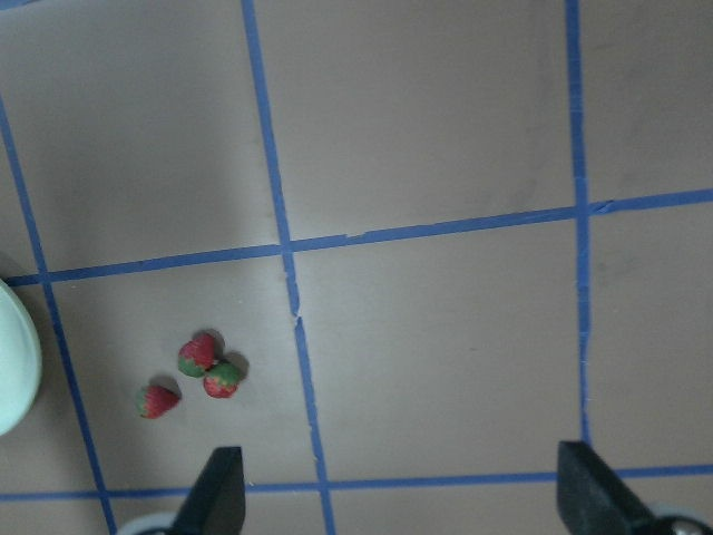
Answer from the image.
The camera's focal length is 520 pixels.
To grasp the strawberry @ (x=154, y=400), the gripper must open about four centimetres.
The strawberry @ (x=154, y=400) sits forty-seven centimetres from the camera.
